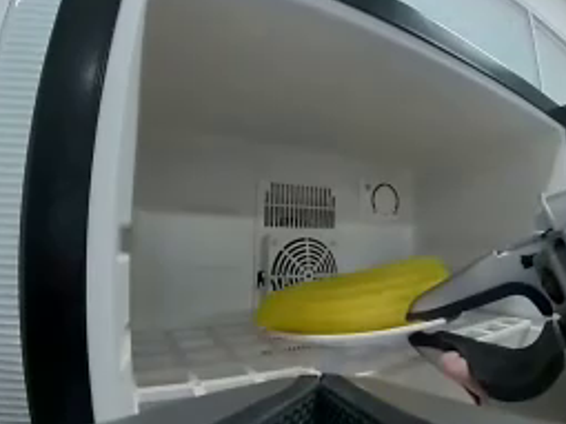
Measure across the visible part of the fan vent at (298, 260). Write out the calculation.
True size ≈ 6.9 cm
Opposite edges: (270, 269), (330, 252)
Size in pixels = √((330 − 270)² + (269 − 252)²) = 62 px
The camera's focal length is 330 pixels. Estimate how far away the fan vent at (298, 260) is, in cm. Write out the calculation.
Distance from the camera = focal length × true size ÷ size in pixels = 330 × 6.9 ÷ 62 = 36.7 cm
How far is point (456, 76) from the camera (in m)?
0.19
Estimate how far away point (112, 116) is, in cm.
9.5
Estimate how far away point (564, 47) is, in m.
1.79
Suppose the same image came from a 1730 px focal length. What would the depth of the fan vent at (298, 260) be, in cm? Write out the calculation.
Distance from the camera = focal length × true size ÷ size in pixels = 1730 × 6.9 ÷ 62 = 192.5 cm
